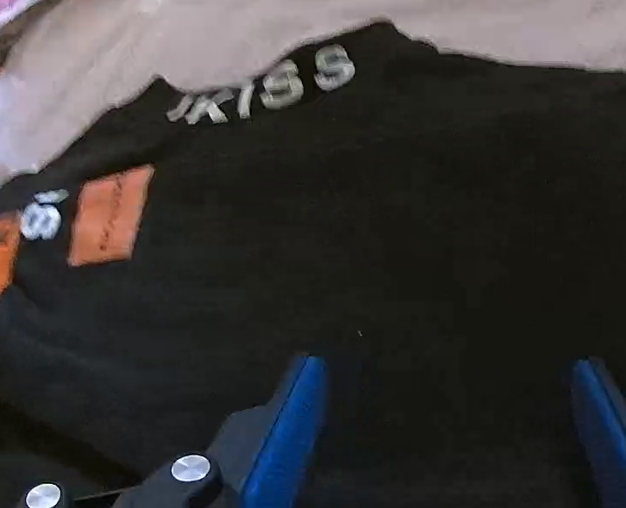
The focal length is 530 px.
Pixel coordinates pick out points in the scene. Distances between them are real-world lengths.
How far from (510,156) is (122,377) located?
0.15 metres

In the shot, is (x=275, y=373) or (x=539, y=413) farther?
(x=275, y=373)

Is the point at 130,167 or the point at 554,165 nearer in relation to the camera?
the point at 554,165

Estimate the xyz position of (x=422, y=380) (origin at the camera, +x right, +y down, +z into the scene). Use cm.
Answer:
(2.7, 3.3, 13.2)

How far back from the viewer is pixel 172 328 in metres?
0.17

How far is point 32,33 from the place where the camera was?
0.48 meters

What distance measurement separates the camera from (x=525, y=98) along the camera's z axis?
0.17 m

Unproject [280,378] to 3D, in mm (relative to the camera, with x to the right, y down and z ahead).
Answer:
(-10, 35, 149)

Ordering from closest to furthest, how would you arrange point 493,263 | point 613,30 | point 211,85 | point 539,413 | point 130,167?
point 539,413 → point 493,263 → point 613,30 → point 130,167 → point 211,85

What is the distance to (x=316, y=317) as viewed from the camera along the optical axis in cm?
15.7

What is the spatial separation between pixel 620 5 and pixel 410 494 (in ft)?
0.73

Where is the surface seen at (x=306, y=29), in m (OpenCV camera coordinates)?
(-0.008, -0.123, 0.275)

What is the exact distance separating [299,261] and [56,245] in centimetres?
13.2

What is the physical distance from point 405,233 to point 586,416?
8.2 centimetres

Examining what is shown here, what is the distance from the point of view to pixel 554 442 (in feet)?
0.35

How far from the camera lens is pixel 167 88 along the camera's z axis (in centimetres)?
27.4

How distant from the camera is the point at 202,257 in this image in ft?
0.62

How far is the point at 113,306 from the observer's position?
0.19 m

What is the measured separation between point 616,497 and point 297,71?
0.658 feet

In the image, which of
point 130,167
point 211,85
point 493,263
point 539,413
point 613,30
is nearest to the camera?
point 539,413

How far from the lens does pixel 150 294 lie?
0.19m

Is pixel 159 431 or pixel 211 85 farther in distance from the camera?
pixel 211 85

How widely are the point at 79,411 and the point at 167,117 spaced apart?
14.9cm
